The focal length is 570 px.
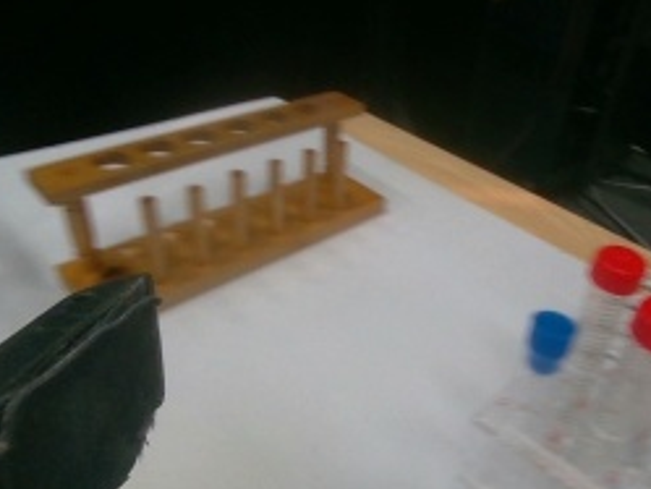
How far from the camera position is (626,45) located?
1443 mm

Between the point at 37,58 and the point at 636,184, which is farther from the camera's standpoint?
the point at 636,184

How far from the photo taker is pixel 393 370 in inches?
13.07

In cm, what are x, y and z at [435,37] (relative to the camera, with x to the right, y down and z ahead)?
(31.7, -59.0, 162.2)

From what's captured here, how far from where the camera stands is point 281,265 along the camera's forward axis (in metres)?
0.42

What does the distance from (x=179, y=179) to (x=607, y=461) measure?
41.7cm

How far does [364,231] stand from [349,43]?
4.191 feet

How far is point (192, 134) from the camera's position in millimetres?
394

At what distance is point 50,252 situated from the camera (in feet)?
1.39

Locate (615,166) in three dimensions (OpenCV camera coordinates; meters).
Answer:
(0.994, -0.269, 1.867)

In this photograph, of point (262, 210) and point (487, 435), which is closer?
point (487, 435)

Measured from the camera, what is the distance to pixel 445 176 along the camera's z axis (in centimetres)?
58.4

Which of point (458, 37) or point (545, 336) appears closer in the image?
point (545, 336)

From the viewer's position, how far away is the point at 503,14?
1479mm

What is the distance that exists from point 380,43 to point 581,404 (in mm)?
1524

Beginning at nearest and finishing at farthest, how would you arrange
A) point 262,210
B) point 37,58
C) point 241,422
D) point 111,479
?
point 111,479, point 241,422, point 262,210, point 37,58

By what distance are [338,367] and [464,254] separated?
155 mm

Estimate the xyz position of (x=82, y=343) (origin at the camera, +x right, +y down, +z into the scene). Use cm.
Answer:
(-2.9, 1.2, 7.1)

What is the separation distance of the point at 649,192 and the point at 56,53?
1756 mm

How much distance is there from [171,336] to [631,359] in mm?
260

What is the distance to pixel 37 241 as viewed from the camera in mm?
434

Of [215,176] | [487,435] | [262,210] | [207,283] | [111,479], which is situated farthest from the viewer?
[215,176]

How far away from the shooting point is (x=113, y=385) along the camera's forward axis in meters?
0.08
